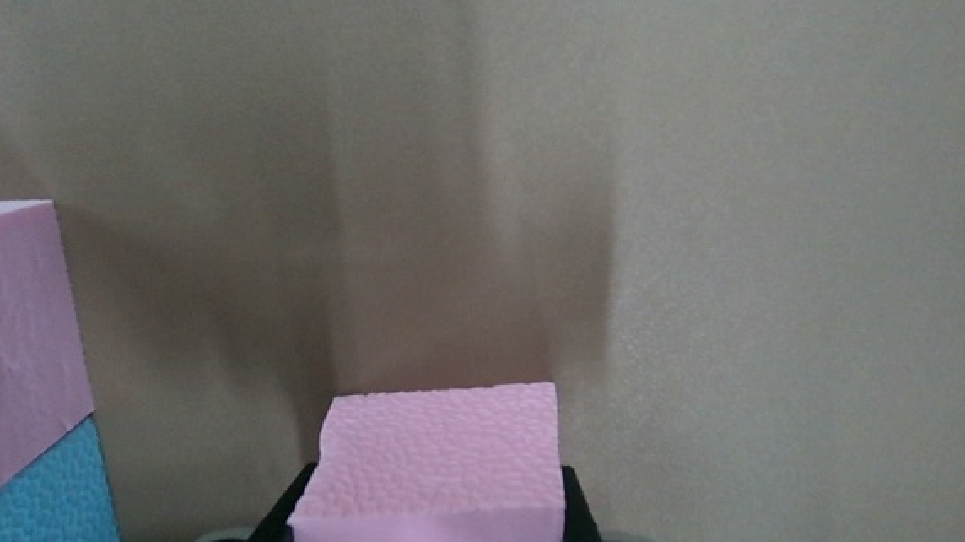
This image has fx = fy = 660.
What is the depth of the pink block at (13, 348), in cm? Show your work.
Actual size ≈ 6.4 cm
Edges: (13, 203), (13, 475)
Size in pixels = 475 - 203 = 272 px
Depth = focal length * actual size / size in pixels = 660 * 6.4 / 272 = 15.5 cm
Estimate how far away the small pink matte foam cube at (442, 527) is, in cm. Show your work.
Actual size ≈ 5.1 cm
Edges: (294, 529), (562, 526)
Size in pixels = sqrt((562 - 294)^2 + (529 - 526)^2) = 268 px
Depth = focal length * actual size / size in pixels = 660 * 5.1 / 268 = 12.6 cm
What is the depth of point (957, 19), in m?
0.152
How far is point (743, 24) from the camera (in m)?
0.153
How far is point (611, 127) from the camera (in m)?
0.160
